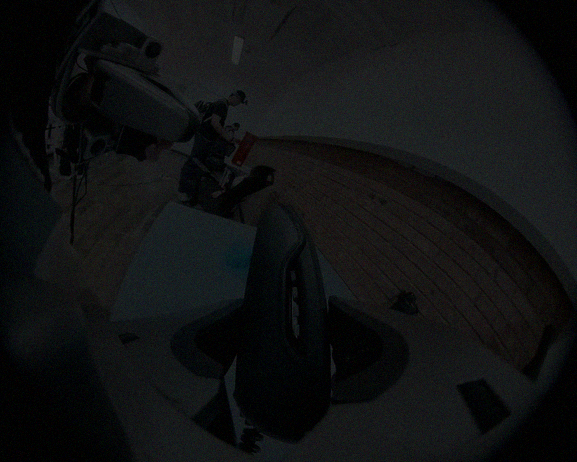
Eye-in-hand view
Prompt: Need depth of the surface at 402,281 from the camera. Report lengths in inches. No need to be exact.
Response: 17

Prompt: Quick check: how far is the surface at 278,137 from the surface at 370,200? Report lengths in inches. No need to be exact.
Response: 71

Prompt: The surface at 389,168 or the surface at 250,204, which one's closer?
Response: surface at 389,168

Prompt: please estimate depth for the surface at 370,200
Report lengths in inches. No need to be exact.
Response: 26

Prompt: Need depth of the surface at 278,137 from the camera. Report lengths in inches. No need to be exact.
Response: 72

